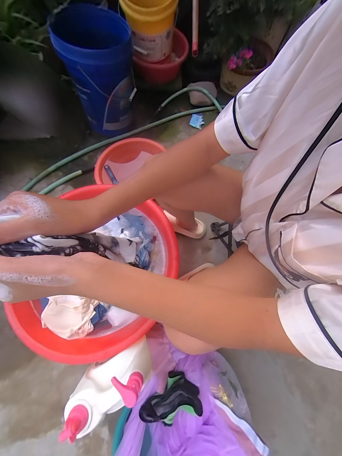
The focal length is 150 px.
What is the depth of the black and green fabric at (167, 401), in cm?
42.6
